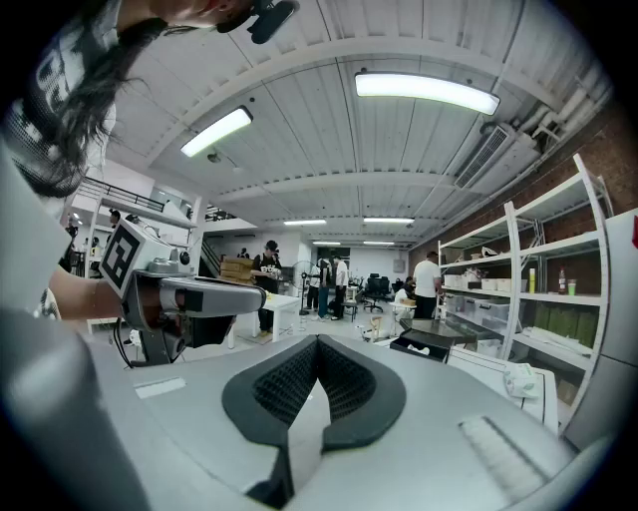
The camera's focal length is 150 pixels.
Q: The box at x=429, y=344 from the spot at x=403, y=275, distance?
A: 19 ft.
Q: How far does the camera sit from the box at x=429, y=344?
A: 2 ft.
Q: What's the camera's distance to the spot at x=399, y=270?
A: 18 ft.
